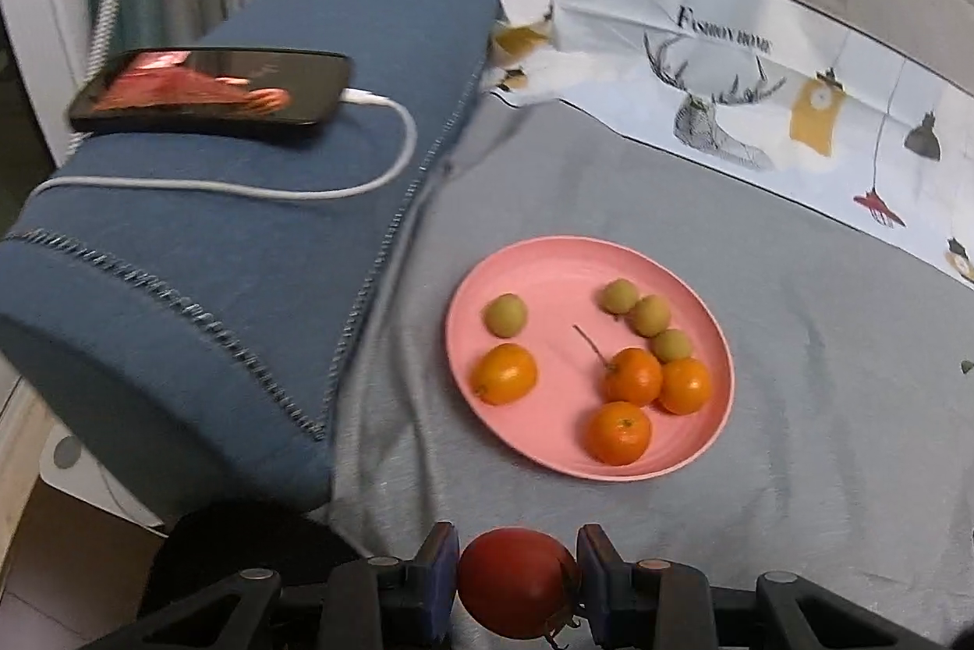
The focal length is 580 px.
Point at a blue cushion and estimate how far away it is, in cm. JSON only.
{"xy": [187, 331], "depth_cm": 20.5}
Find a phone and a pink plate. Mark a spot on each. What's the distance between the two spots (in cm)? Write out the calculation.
Phone: pixel (231, 91), depth ≈ 24.8 cm
Pink plate: pixel (556, 275), depth ≈ 43.0 cm
Difference in the image plane ≈ 19.2 cm
Depth difference = 43.0 - 24.8 = 18.2 cm
Distance = √(difference in the image plane² + depth difference²) = √(19.2² + 18.2²) = 26.5 cm
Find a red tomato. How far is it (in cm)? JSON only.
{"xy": [517, 577], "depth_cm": 13.0}
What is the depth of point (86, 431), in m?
0.25
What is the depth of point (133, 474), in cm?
28.3
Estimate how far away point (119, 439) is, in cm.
23.9
